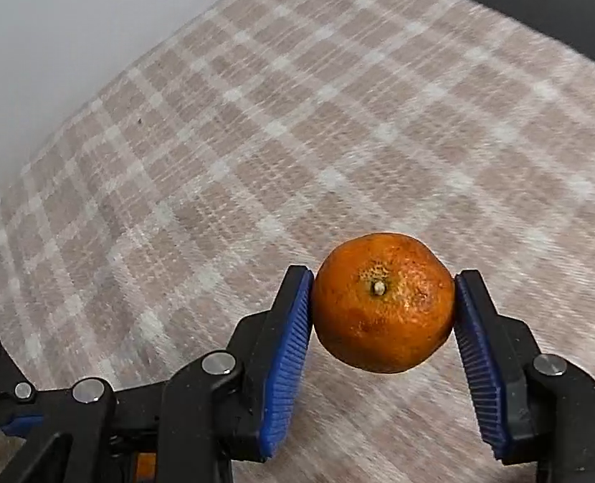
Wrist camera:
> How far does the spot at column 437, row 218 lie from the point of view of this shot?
around 194 mm
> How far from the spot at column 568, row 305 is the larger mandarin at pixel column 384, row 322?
around 108 mm
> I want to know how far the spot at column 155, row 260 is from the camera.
around 227 mm
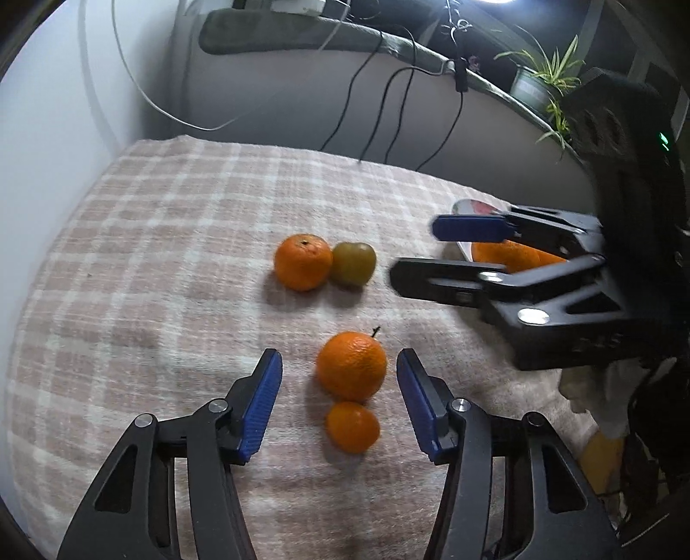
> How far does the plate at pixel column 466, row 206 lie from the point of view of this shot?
around 269 mm
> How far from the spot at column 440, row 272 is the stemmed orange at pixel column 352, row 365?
around 59 mm
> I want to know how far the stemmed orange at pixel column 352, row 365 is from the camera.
around 122 mm
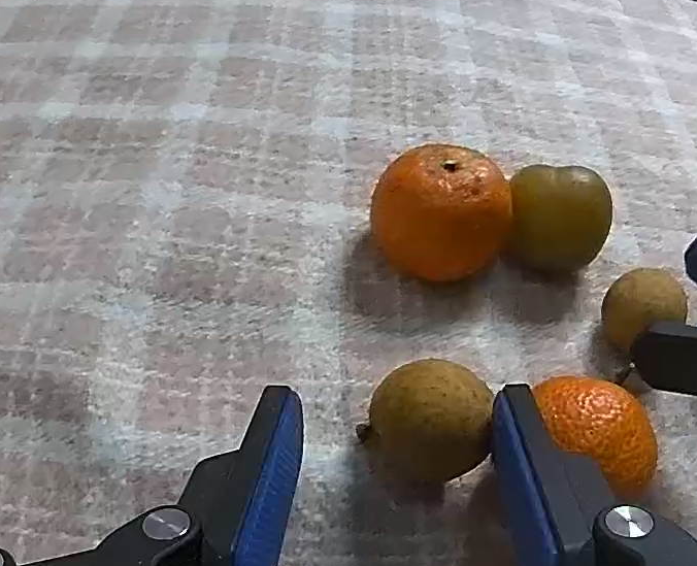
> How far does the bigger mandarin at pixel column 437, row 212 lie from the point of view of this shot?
around 160 mm
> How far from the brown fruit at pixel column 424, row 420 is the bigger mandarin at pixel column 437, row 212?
around 58 mm
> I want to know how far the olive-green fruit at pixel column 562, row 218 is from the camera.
around 170 mm
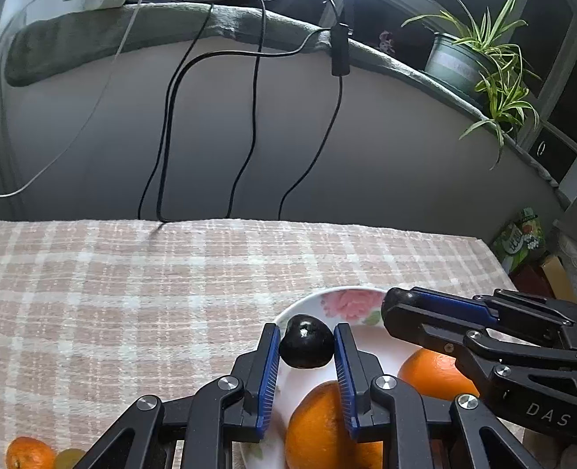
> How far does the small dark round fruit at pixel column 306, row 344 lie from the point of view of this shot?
around 105 mm
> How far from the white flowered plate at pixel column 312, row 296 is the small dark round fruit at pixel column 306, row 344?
around 64 mm
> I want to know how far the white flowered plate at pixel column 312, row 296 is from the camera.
around 168 mm
